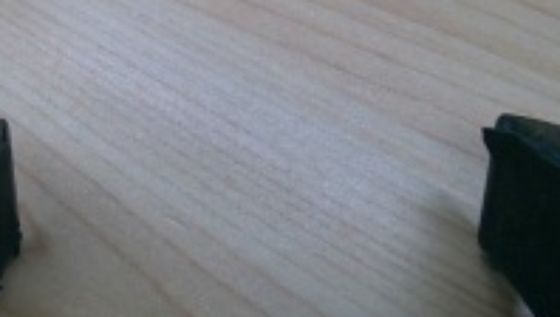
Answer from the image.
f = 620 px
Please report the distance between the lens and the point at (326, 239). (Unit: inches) 4.2
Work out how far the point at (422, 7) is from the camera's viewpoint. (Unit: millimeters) 129
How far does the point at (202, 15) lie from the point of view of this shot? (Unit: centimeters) 12.2
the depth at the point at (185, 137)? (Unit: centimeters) 11.1
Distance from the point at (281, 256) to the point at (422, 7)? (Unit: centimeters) 6.1
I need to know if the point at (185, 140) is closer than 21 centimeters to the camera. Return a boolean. true
